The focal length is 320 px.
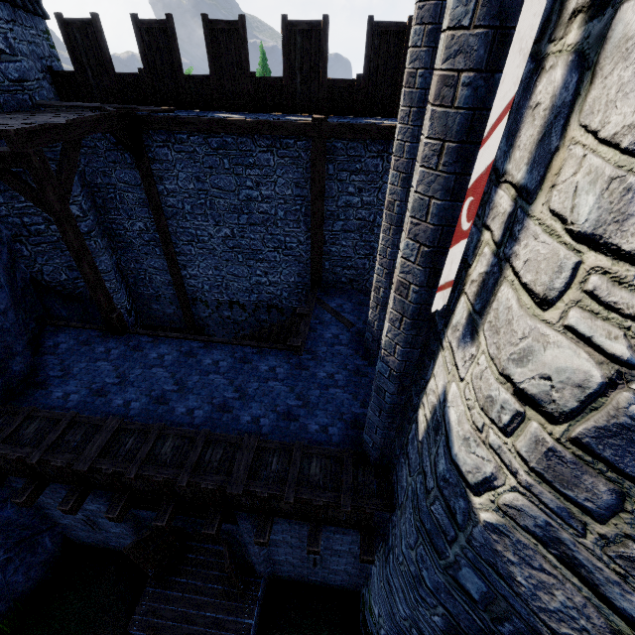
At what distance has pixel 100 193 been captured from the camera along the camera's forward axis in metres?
10.2

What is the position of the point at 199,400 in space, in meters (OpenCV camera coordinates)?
(-2.71, 1.91, 7.32)

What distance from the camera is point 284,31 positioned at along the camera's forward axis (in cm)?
787

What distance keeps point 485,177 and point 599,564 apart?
8.73 feet

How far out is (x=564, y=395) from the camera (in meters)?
1.87

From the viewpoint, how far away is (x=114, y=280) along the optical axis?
10789 millimetres

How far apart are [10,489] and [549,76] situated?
11688mm

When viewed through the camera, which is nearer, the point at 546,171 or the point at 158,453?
the point at 546,171

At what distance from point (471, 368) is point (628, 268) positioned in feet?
5.04

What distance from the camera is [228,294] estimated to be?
1198 centimetres

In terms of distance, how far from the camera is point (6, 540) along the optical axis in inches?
319

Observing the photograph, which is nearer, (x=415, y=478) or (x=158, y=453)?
(x=415, y=478)

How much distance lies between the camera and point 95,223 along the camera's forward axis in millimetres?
10039

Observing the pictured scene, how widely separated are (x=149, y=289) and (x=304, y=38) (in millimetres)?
9613

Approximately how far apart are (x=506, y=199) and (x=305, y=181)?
7.48m

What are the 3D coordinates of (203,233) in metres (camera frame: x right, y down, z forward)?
(-3.77, -2.79, 10.55)

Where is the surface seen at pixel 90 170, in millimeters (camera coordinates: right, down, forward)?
(-6940, -4510, 9719)

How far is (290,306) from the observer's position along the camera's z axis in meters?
11.9

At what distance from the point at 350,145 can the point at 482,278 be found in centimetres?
702

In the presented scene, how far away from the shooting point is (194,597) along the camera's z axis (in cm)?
838

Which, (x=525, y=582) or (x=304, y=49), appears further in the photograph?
(x=304, y=49)

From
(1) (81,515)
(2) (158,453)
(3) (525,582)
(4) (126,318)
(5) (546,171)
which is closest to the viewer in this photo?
(5) (546,171)

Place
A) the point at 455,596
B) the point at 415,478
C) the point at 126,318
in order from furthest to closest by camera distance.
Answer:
the point at 126,318 > the point at 415,478 > the point at 455,596
